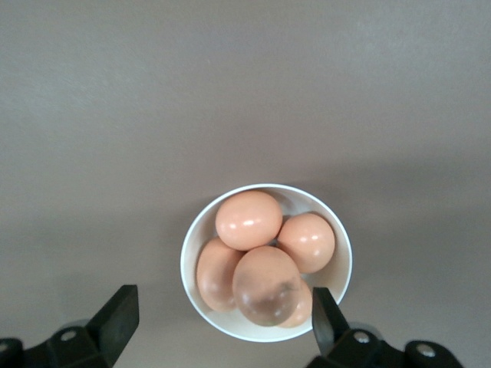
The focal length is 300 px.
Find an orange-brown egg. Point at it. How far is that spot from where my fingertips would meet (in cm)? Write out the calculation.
Where the fingertips would meet: at (227, 293), depth: about 16.4 cm
Orange-brown egg: at (266, 275), depth: about 17.6 cm
Forward = object depth - fingertip depth = 17.6 - 16.4 = 1.2 cm
Right of the fingertips: about 2.2 cm
Down from the fingertips: about -0.6 cm
Distance = sqrt(forward^2 + right^2 + down^2) = sqrt(1.2^2 + 2.2^2 + (-0.6)^2) = 2.6 cm
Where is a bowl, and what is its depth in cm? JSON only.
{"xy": [295, 201], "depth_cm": 22.9}
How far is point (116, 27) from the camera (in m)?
0.219
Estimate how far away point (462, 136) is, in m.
0.236
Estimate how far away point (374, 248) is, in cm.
25.2
